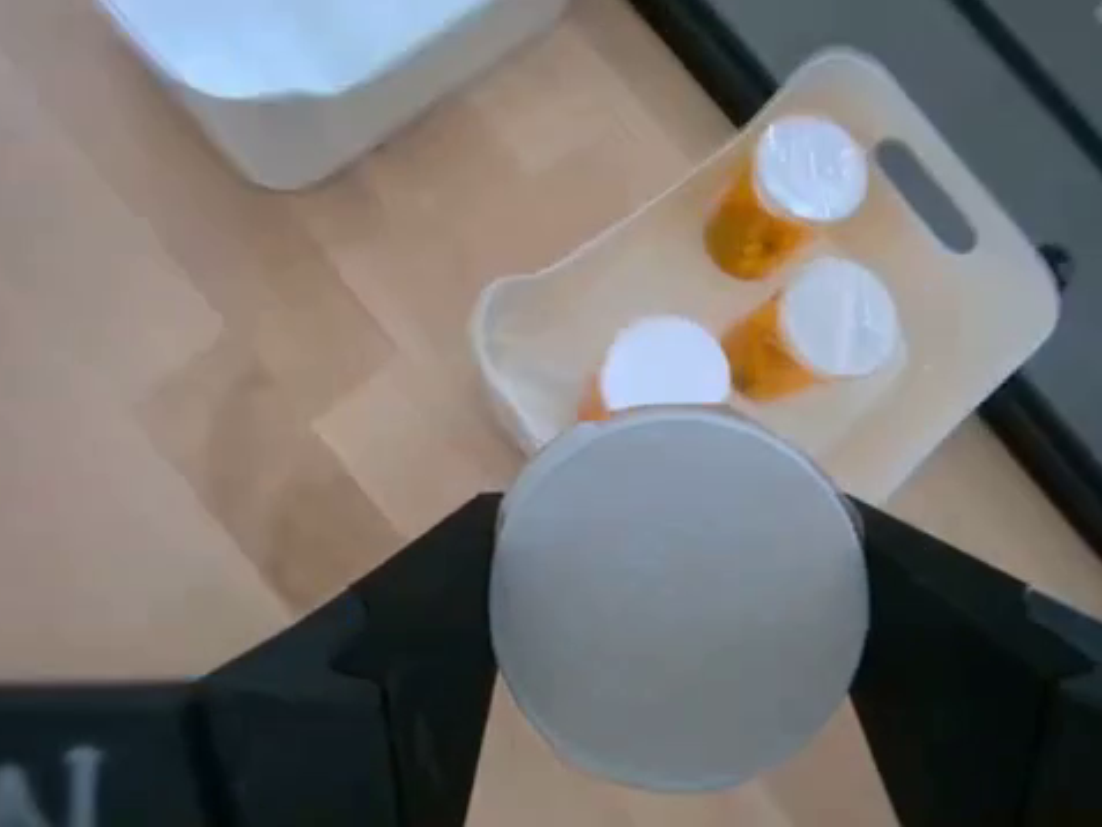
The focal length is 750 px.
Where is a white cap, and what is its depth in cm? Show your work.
Pixel: (678, 590)
Edge pixels: (490, 599), (867, 599)
Apparent size = 867 - 490 = 377 px
True size ≈ 4.5 cm
Depth = focal length × true size / apparent size = 750 × 4.5 / 377 = 9.0 cm
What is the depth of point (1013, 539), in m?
0.34
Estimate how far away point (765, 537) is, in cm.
8.6
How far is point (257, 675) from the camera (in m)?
0.06
